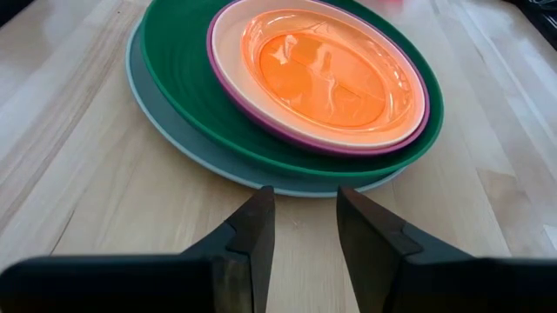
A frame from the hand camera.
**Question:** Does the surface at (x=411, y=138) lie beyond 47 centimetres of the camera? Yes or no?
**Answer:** no

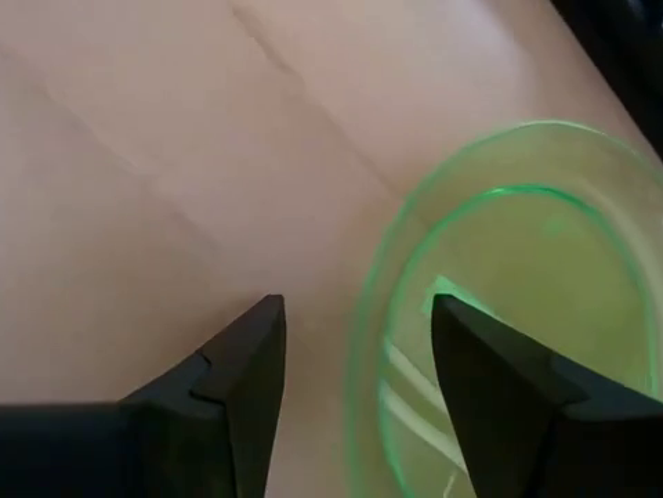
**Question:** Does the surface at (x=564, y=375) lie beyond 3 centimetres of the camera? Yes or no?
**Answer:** yes

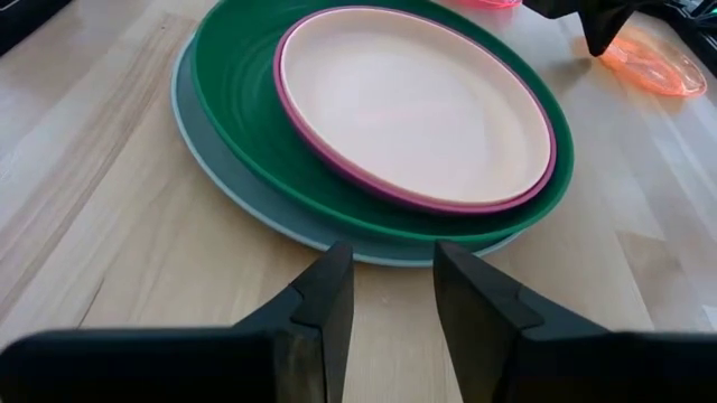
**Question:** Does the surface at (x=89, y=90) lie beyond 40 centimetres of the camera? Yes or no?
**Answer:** no

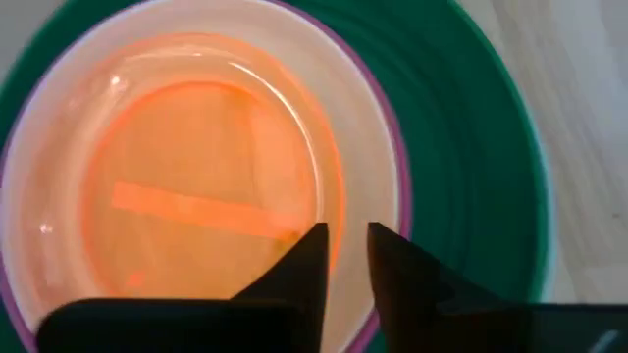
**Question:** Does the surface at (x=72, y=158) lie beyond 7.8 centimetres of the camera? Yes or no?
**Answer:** yes

